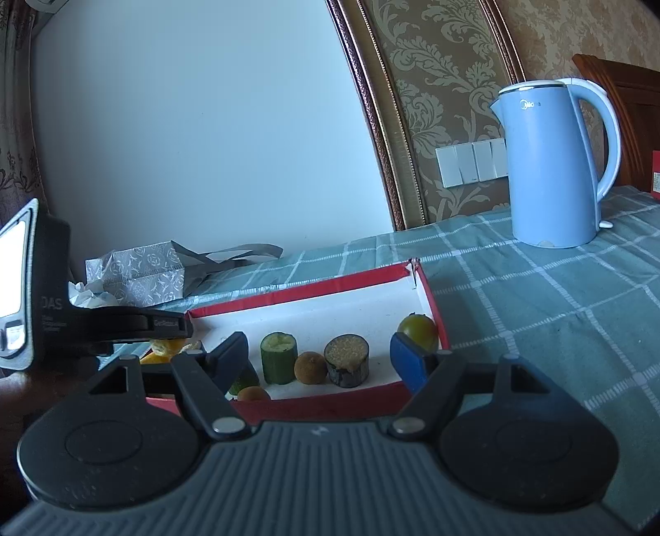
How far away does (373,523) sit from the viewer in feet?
0.11

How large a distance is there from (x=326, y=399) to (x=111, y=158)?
104.9 cm

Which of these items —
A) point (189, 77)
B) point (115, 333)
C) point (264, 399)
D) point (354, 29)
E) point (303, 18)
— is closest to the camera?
point (115, 333)

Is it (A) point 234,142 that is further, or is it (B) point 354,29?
(A) point 234,142

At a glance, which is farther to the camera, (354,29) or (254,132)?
(254,132)

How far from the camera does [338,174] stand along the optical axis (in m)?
0.73

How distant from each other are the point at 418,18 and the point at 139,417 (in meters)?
0.79

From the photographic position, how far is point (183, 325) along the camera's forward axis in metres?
0.20

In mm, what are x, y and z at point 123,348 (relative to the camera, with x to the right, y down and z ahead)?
(-319, 141, 417)

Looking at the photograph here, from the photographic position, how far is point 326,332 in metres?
0.32

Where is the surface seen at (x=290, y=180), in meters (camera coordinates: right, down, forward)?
(-0.070, -0.206, 0.754)

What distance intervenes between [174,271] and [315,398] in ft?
1.56

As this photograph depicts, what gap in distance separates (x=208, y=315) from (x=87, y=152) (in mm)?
933

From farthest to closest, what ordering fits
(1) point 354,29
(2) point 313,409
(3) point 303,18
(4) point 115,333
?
1. (3) point 303,18
2. (1) point 354,29
3. (2) point 313,409
4. (4) point 115,333

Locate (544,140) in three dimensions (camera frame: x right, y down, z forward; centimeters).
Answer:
(30.3, -16.3, 30.5)

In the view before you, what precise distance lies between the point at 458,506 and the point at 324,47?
2.668 ft

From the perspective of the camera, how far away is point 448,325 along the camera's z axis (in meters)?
0.28

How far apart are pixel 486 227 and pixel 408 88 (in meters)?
0.34

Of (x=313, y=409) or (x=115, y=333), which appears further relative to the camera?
(x=313, y=409)

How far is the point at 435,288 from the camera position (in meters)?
0.35

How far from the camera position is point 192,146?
0.77m

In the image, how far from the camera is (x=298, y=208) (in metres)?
0.78

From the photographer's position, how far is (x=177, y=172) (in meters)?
0.81
